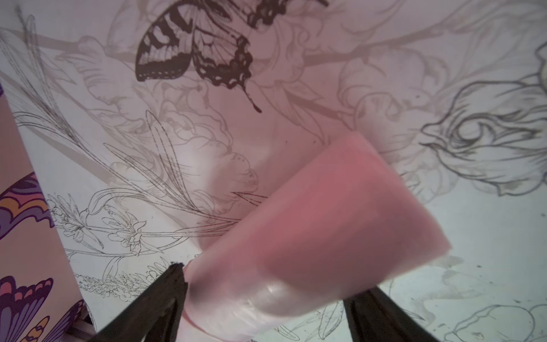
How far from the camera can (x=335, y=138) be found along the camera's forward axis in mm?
89

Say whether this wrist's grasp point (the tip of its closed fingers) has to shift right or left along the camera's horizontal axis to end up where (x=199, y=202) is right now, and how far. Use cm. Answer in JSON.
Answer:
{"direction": "left", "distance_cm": 4.1}

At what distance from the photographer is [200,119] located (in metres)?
0.100

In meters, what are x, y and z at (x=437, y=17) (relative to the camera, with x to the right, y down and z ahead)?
(0.060, -0.048, 0.066)

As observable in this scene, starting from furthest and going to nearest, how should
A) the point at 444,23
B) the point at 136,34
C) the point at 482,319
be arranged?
the point at 482,319, the point at 136,34, the point at 444,23

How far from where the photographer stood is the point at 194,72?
91 millimetres

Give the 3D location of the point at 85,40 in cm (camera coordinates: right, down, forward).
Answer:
(-9.0, -6.0, 9.6)

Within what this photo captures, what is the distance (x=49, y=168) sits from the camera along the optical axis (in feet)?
0.458

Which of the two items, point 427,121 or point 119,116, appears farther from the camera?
point 119,116

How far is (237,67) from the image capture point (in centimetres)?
8.6

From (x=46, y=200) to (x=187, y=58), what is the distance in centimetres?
17.3

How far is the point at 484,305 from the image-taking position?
10.8 centimetres

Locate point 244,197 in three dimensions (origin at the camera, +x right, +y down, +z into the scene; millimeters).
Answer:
(-12, 17, 113)

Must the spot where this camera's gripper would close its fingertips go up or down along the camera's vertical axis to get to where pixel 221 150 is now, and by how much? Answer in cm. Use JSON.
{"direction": "up", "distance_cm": 5.9}

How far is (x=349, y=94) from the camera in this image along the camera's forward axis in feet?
0.267

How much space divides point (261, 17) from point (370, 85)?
5.1 cm

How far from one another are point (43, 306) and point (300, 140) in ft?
1.250

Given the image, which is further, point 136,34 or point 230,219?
point 230,219

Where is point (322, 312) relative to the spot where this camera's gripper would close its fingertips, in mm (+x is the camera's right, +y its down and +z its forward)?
(42, 48, 44)

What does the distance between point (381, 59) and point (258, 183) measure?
0.249ft

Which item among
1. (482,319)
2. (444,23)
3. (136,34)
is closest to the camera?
(444,23)

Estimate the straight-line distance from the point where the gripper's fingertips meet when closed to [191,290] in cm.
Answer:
4.0

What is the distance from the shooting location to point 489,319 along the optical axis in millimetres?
111

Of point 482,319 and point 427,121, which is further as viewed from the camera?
point 482,319

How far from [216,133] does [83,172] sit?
0.354 feet

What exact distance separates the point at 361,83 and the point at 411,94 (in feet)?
0.065

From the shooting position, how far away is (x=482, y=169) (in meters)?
0.082
